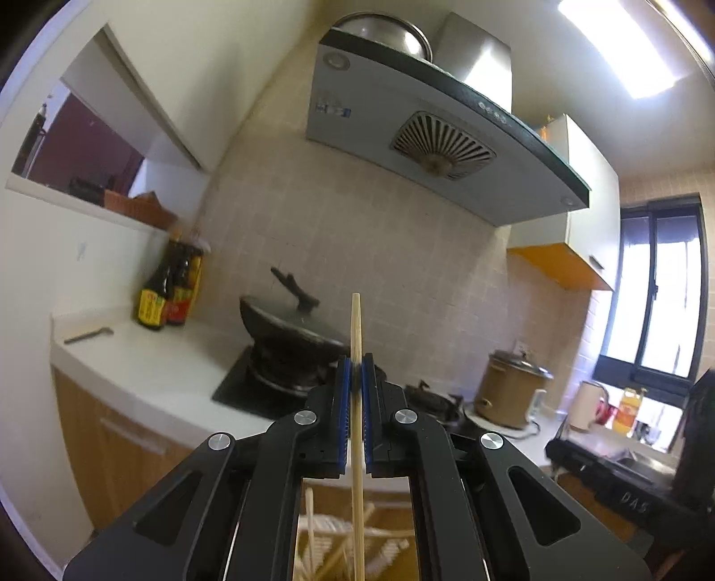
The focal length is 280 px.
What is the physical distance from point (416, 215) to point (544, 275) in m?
0.778

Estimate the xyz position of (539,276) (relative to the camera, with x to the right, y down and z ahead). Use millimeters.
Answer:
(924, -98, 1171)

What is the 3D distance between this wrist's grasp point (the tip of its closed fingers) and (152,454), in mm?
474

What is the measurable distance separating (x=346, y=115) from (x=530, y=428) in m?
1.278

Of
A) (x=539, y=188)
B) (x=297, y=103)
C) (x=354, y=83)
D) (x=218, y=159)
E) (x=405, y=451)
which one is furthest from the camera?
(x=297, y=103)

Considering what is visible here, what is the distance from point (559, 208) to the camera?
716 mm

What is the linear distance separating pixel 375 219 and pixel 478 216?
469mm

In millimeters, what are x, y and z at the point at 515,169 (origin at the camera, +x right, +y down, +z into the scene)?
(475, -383, 665)

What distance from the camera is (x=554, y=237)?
0.833 meters

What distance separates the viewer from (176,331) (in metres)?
0.645

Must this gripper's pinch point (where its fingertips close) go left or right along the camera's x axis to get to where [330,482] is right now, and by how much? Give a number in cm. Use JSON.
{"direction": "left", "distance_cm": 4.4}

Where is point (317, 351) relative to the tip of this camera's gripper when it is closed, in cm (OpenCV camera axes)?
(-8.1, 7.9, 42.2)

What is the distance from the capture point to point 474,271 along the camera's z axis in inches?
42.58

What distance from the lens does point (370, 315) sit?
998 mm

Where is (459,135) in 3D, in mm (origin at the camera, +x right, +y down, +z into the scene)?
(298, -469, 661)

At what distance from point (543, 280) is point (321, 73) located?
132.6 centimetres

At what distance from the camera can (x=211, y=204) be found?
0.847 metres

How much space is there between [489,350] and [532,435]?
46.8 cm

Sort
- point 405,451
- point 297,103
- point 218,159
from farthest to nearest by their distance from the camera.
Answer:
point 297,103 → point 218,159 → point 405,451

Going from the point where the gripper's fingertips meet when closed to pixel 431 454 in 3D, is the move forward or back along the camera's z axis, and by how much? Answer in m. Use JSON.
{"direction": "back", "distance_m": 0.064}

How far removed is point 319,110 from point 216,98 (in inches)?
12.83

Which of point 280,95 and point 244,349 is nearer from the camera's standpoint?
point 244,349

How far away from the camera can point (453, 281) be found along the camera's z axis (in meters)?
1.062

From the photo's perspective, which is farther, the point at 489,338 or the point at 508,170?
the point at 489,338

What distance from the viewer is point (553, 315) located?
1.212 m

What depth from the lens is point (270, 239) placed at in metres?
0.906

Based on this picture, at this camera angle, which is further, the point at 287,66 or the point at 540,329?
the point at 540,329
